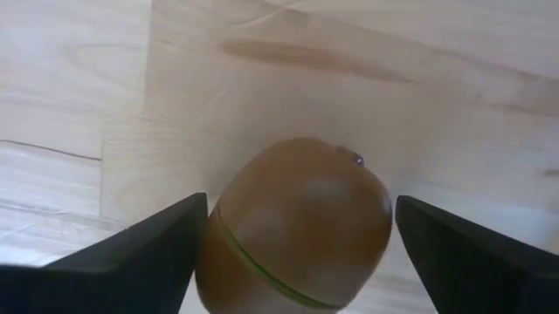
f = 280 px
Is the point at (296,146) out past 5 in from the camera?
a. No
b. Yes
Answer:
a
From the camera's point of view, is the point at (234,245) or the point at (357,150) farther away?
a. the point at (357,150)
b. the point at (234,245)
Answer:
a
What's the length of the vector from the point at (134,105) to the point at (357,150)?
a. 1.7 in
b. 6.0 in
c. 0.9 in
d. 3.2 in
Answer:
d
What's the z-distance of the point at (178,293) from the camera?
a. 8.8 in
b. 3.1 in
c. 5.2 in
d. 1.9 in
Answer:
b
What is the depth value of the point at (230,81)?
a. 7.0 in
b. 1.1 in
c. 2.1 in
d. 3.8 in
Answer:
d
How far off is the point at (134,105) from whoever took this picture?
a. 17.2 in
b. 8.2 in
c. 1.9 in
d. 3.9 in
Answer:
d
